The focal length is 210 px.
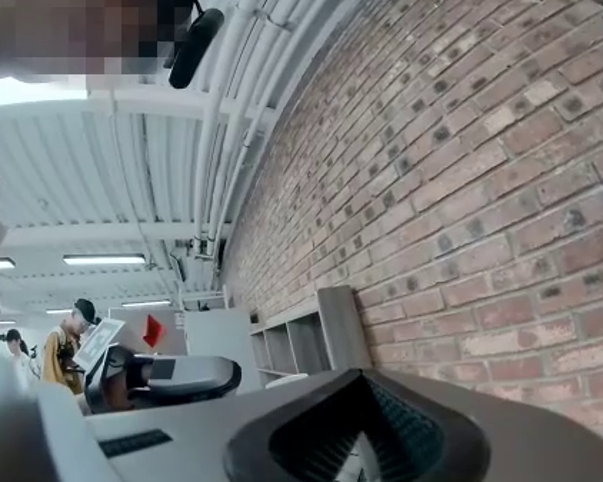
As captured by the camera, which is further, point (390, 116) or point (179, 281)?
point (179, 281)

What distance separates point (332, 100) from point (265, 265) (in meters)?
1.062

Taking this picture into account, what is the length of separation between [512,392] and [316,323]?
26.26 inches

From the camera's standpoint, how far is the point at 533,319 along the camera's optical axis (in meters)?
0.211

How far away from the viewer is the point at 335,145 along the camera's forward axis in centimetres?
77.2

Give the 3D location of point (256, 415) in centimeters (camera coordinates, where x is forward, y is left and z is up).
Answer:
(6.2, 1.9, -5.8)

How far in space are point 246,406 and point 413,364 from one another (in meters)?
0.525

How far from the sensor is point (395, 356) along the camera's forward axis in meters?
0.487

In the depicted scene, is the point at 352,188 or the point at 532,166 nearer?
the point at 532,166

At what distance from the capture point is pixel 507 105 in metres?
0.258

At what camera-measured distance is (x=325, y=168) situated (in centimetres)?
82.8

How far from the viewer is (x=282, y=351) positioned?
3.232 feet

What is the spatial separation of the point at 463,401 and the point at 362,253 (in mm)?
586

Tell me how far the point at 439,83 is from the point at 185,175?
93.56 inches

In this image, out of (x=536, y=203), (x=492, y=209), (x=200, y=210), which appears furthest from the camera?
(x=200, y=210)

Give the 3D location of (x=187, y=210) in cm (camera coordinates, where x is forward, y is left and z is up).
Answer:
(276.1, 144.5, 39.2)

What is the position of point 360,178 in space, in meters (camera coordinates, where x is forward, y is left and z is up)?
(0.638, -0.173, 0.195)

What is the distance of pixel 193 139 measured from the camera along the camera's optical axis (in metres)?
1.841

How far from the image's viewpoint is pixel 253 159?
1832 millimetres

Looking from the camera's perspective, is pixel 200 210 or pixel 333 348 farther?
pixel 200 210

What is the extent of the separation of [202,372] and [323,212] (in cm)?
72.5

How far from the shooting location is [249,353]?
148.2 cm

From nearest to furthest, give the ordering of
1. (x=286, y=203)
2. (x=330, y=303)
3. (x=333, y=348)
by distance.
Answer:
(x=333, y=348) < (x=330, y=303) < (x=286, y=203)
